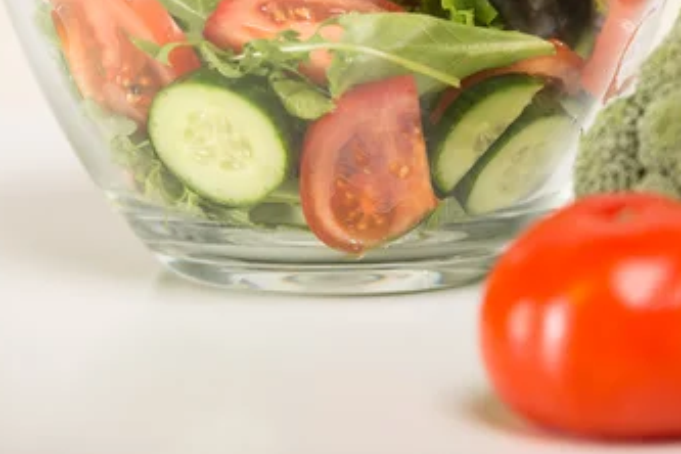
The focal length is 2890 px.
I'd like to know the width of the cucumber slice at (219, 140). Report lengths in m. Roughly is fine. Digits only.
0.05

